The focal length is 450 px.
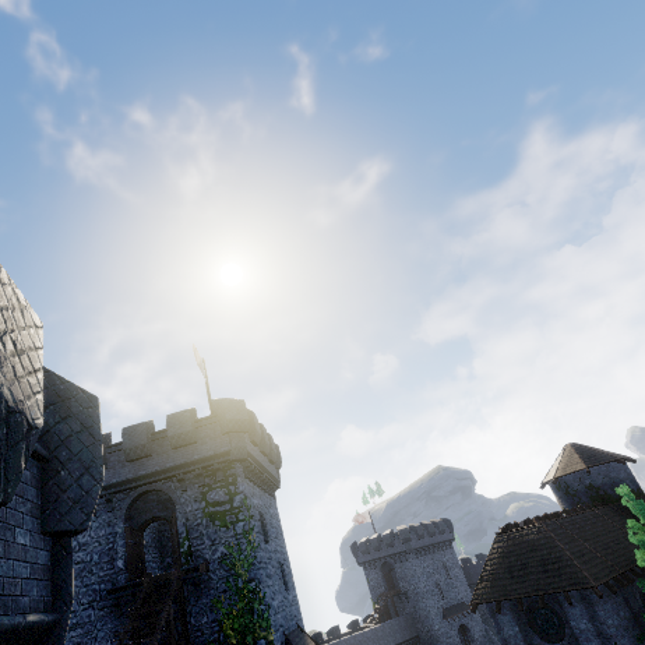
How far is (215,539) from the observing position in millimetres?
20286

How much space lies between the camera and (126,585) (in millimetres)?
19061

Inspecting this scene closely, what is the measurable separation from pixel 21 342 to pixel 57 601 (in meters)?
2.98

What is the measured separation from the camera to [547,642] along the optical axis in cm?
2359

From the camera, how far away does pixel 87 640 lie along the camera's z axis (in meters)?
18.5

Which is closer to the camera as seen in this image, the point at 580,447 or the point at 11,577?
the point at 11,577

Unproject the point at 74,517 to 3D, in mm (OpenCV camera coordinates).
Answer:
(-2894, 2276, 4732)

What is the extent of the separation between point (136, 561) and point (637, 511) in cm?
2593

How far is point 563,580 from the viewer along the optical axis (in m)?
23.2

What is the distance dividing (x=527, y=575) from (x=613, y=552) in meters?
5.51

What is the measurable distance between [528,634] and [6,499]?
1155 inches

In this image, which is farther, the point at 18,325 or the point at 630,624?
the point at 630,624

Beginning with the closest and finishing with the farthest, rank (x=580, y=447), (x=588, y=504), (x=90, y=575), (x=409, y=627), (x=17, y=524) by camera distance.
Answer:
(x=17, y=524), (x=90, y=575), (x=588, y=504), (x=580, y=447), (x=409, y=627)

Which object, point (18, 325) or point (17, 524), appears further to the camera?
point (17, 524)

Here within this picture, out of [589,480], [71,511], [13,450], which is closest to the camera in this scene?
[13,450]

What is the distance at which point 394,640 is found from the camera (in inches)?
2142

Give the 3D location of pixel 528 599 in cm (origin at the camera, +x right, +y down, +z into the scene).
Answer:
(1100, 1514, 2442)

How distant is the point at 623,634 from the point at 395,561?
143ft

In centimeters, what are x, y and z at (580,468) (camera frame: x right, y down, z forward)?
(1882, 1106, 3473)

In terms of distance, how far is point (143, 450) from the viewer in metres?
21.9

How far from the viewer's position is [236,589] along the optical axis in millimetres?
19142

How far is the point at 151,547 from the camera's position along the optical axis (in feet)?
86.1

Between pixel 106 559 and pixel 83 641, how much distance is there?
11.7 ft
